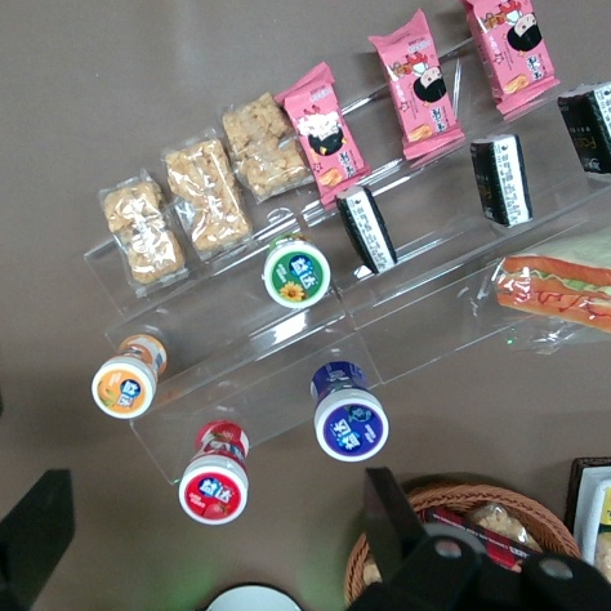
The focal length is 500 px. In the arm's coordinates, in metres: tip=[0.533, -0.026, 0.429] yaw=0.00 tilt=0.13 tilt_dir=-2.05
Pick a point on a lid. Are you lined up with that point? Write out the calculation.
Lid: at (349, 418)
Going straight down, the gripper lands at: (262, 288)
Offset right in the image: about 0.067 m
Offset up in the image: about -0.088 m
Image right, in the arm's axes = (cos(yaw), sin(yaw)) = (cos(0.00), sin(0.00)) = (1.000, 0.000)
Image up, in the arm's axes = (-sin(yaw), cos(yaw)) = (0.000, 1.000)
Move = offset right * image right + offset up * image up = 0.067 * (1.000, 0.000) + (-0.088) * (0.000, 1.000) = (0.067, -0.088) m
Target = tip + move = (0.533, -0.026) + (0.067, -0.088) = (0.600, -0.114) m
Distance to move = sqrt(0.067^2 + (-0.088)^2) = 0.111 m
Lined up (within 0.02 m)? 0.111 >= 0.02, so no
